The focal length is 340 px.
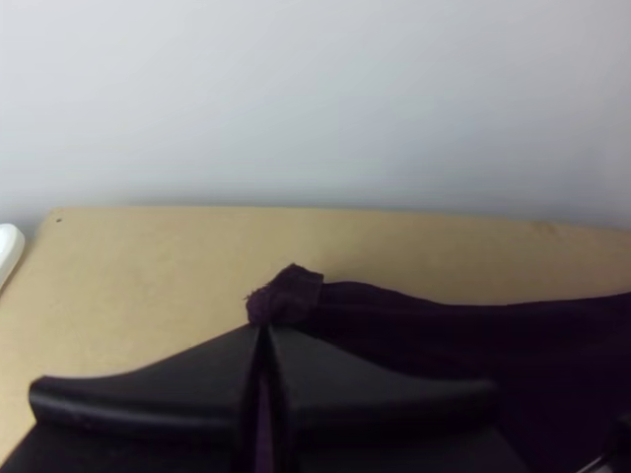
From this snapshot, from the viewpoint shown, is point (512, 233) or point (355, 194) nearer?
point (512, 233)

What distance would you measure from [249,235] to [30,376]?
0.219 m

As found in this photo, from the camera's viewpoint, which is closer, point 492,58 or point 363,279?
point 363,279

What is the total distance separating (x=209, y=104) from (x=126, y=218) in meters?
0.166

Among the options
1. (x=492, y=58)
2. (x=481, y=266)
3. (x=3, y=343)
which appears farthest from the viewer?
(x=492, y=58)

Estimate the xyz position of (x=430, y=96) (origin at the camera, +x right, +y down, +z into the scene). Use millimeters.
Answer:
(143, -166, 369)

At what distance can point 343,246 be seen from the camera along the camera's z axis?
0.296 metres

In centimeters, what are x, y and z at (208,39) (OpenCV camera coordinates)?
(-11.1, -22.2, 32.1)

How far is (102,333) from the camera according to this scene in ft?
0.651

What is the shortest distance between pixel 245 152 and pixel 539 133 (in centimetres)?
41.4

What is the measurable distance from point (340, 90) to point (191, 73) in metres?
0.173

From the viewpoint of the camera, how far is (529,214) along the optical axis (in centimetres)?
46.5

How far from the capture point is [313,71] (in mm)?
351

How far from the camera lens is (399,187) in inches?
17.27

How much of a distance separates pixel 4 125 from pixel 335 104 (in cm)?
51.1

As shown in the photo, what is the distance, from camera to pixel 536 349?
0.220 metres

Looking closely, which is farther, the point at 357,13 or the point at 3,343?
the point at 357,13

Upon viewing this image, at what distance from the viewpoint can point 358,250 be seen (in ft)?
0.963

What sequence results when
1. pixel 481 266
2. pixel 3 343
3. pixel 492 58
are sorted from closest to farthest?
pixel 3 343
pixel 481 266
pixel 492 58

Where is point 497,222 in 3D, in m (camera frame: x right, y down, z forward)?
(0.212, -0.017, 0.354)

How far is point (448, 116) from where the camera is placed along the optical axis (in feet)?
1.261

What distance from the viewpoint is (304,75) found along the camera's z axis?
1.159 feet

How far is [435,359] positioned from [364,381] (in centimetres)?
18.8
